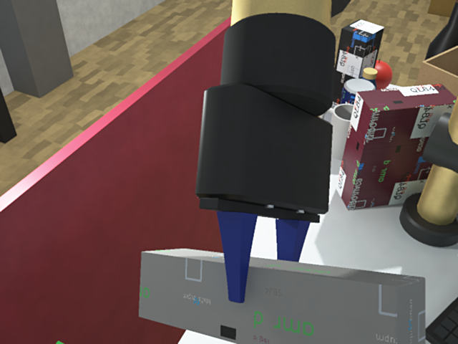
i need the depth for the box at (282, 301)
I need it in centimetres. -> ~24.7cm
Please tell me whether the point at (269, 76) or the point at (180, 159) is farther from the camera. -> The point at (180, 159)
Find the depth of the point at (371, 65). I need it in centimetres. -> ~107.7cm
Distance from the point at (103, 271) to the box at (282, 301) in centimetres? -> ~67.0cm
Camera distance of the point at (315, 247) in centimetres? -> ~80.1cm
Camera distance of the point at (103, 271) in centimetres? -> ~85.4cm
